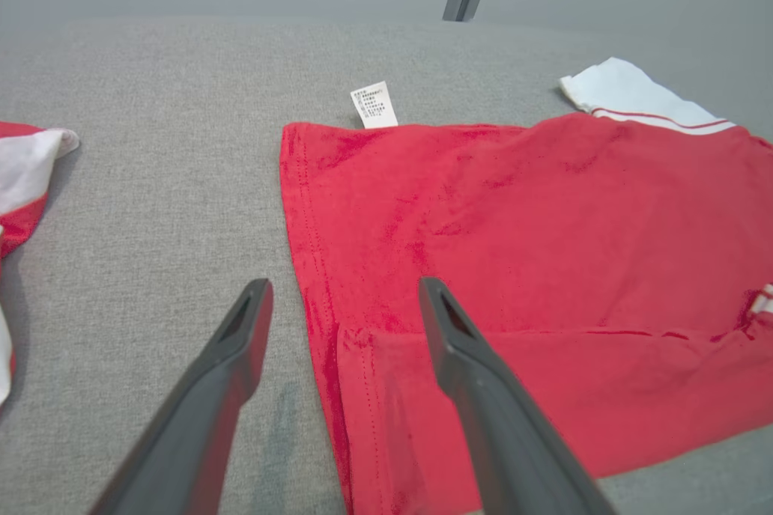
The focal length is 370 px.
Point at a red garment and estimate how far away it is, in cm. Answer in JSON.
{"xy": [607, 231], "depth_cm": 23.1}
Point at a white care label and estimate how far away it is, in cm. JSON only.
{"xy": [371, 98], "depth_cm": 25.9}
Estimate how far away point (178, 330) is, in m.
0.178
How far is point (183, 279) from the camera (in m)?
0.190
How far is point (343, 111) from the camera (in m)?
0.270
